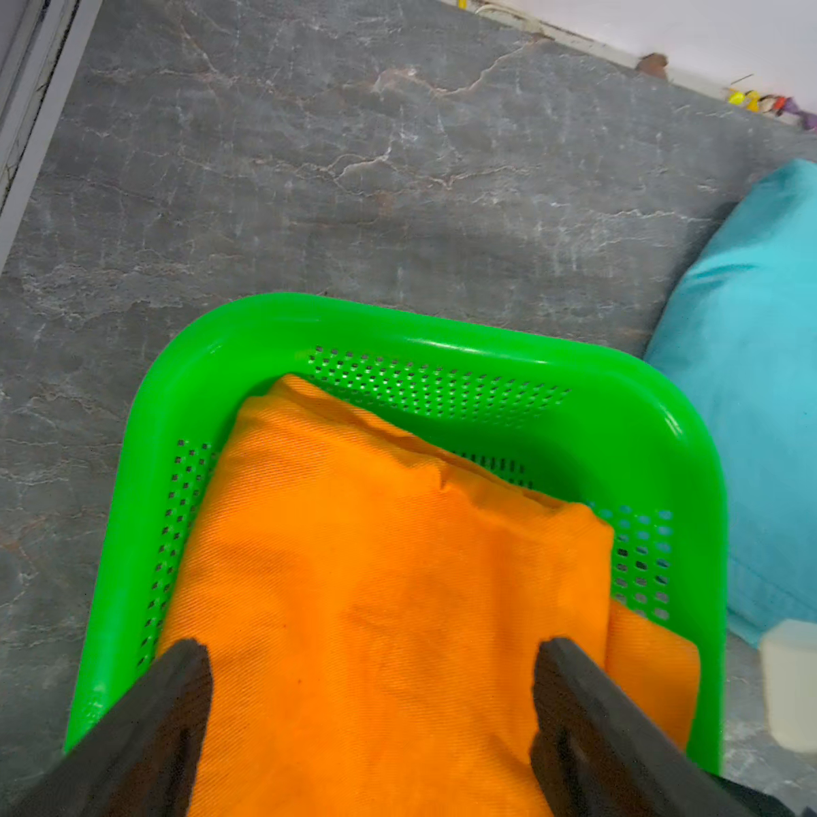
what's the side-to-side gap from the fingers to the green basket near (557, 412)
[metres]

0.104 m right

How far in front of the tool tip does the green basket near (557, 412) sit along the gripper's pointing direction, ignoring sideways offset (metres)?

0.156 m

